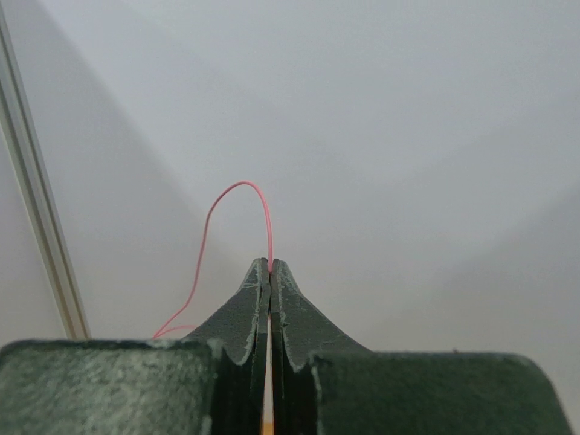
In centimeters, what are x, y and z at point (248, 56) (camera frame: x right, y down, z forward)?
(-5.6, -21.6, 52.4)

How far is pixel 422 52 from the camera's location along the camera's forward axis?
509 mm

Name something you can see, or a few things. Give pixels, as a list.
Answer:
- thin pink-red cable (249,183)

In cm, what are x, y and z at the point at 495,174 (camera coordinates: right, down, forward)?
(29.1, -6.1, 56.9)

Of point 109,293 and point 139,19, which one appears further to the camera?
point 109,293

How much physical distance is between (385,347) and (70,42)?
2.308 ft

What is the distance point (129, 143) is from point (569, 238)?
0.680 meters

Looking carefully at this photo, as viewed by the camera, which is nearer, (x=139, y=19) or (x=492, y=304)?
(x=139, y=19)

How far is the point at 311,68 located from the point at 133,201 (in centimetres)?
34.7

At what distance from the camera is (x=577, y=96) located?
0.519 meters

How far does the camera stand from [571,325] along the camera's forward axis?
26.40 inches

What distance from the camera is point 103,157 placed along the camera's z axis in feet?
1.959

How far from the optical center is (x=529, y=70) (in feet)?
1.672

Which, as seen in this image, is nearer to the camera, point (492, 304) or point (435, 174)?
point (435, 174)

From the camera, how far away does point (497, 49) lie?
0.502 metres

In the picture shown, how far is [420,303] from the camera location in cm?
67.3

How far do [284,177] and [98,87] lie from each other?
0.978 ft

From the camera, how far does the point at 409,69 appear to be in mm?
518
